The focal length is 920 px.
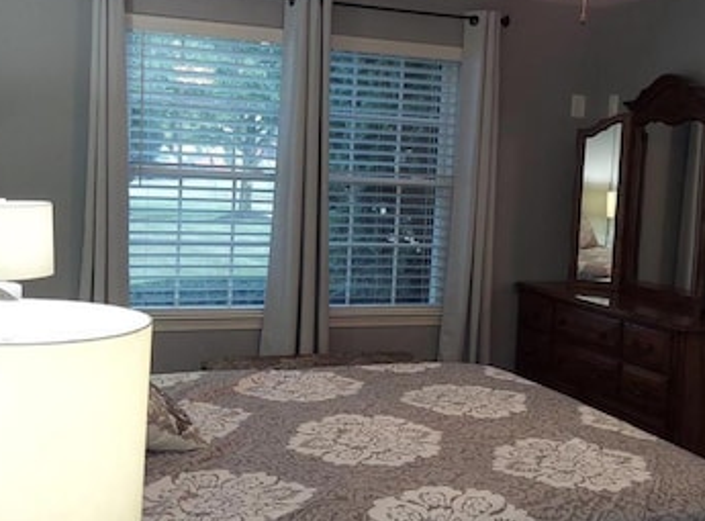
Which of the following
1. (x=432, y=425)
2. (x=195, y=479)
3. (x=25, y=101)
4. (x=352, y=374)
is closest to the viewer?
(x=195, y=479)

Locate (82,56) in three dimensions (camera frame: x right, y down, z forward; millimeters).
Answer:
(-1225, -936, 4268)

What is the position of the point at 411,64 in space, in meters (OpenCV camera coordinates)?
(0.31, -1.03, 4.78)

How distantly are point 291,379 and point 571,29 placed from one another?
113 inches

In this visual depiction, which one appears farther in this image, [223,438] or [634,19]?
[634,19]

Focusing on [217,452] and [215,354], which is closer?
[217,452]

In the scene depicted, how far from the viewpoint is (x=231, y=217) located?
4598mm

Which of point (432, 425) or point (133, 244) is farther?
point (133, 244)

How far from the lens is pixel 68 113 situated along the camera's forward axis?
428 centimetres

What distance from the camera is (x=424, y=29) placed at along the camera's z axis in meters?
4.72

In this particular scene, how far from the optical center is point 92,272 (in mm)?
4228

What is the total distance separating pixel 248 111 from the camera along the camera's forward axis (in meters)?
4.53

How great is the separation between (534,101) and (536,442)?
2.88 m

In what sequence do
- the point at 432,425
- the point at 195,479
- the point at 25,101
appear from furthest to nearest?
the point at 25,101, the point at 432,425, the point at 195,479

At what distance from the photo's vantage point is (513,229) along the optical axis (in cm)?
504

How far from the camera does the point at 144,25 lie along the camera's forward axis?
428cm

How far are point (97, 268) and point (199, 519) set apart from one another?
95.3 inches

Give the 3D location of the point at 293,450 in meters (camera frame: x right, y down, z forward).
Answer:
(-0.15, 0.50, 2.44)

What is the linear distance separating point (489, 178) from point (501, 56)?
0.69 metres

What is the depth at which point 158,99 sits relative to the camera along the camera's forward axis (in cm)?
439

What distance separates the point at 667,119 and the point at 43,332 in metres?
3.70

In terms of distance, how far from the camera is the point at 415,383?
318 centimetres

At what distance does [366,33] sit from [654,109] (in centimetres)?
149
